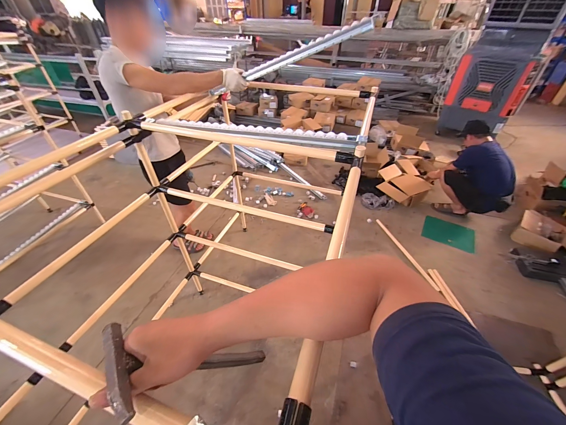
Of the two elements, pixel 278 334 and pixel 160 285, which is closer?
pixel 278 334

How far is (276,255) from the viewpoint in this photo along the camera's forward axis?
1.763 metres

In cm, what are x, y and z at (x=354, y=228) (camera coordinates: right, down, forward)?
(65.8, 14.5, 220.4)

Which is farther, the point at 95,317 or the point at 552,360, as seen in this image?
the point at 552,360

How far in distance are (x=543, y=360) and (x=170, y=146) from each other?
2484 millimetres

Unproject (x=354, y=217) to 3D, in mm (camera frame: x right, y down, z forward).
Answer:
(678, 46, 2251)

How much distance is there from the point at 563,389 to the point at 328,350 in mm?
1261

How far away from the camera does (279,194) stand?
98.82 inches

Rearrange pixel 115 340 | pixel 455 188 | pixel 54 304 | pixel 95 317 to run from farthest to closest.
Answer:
pixel 455 188, pixel 54 304, pixel 95 317, pixel 115 340

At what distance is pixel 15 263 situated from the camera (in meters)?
1.720

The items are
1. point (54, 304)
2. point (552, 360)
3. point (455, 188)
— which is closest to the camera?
point (552, 360)

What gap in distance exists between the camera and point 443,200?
2403 millimetres

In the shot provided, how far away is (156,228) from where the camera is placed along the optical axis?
2.046 meters

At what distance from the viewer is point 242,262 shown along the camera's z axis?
1885mm

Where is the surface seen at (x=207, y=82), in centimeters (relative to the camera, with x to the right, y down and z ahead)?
(-38.2, -65.2, 120.0)

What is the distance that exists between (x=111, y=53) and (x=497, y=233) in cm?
305.5

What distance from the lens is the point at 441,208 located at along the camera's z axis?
2410 millimetres

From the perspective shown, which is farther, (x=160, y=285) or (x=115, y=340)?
(x=160, y=285)

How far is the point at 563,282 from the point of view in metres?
1.765

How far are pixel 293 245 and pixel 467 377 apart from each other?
178.7cm

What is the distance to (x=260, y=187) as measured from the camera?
8.543ft

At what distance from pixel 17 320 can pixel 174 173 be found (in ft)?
4.841

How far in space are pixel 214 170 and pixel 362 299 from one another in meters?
2.721
